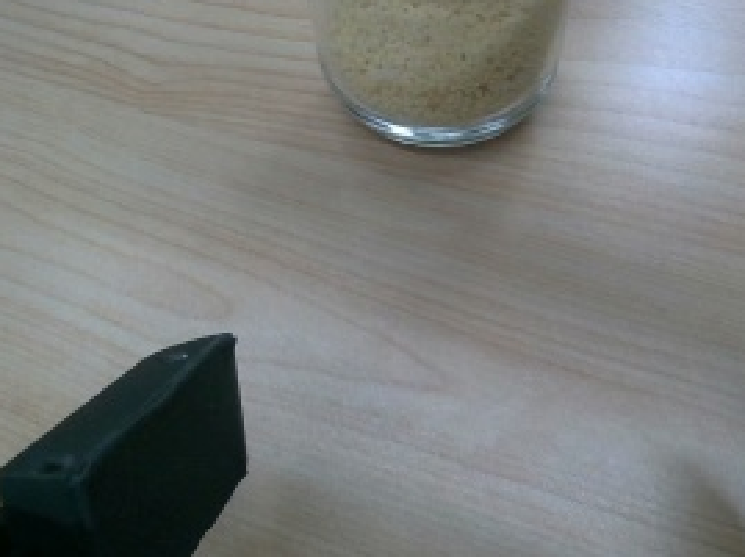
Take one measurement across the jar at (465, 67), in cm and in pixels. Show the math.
Real size ≈ 5.4 cm
Edges: (322, 67), (555, 67)
Size in the image = 555 - 322 = 233 px
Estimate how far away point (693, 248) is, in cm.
13.8
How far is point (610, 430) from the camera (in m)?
0.115
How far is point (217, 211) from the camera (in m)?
0.141
